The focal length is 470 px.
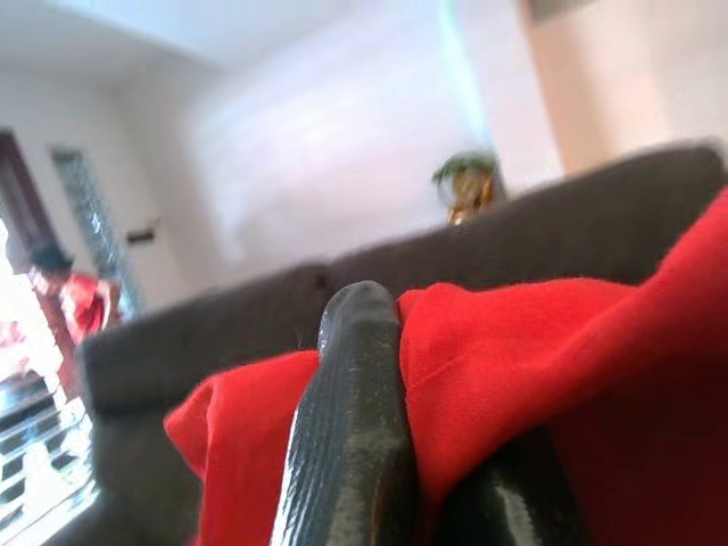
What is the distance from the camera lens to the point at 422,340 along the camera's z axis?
6.2 cm

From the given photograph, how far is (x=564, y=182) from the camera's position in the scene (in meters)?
0.764

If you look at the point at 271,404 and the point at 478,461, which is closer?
the point at 478,461

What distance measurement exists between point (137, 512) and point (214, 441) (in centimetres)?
105.2

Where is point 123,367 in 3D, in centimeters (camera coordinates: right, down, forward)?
(-51.6, 20.9, 97.8)

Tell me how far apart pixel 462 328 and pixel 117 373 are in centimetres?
109.1

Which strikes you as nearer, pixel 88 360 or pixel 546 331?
pixel 546 331

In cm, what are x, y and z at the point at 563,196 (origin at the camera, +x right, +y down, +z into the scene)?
(31.6, -11.8, 74.2)

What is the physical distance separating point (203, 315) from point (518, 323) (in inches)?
36.72

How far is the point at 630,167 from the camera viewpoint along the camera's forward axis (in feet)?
2.381

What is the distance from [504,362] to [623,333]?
0.073 feet

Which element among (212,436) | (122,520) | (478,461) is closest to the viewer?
(478,461)

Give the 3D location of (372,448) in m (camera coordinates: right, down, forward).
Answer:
(0.001, 0.020, 0.052)

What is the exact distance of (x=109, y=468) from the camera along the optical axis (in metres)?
0.965

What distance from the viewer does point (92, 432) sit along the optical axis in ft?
3.364

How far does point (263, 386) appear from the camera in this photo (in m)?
0.086

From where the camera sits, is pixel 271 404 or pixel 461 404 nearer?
pixel 461 404

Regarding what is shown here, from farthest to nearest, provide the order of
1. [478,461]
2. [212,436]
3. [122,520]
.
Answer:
[122,520] → [212,436] → [478,461]

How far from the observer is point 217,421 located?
83 mm

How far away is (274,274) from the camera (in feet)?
3.029

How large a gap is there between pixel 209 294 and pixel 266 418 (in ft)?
3.025

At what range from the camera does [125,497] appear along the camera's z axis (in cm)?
93.7
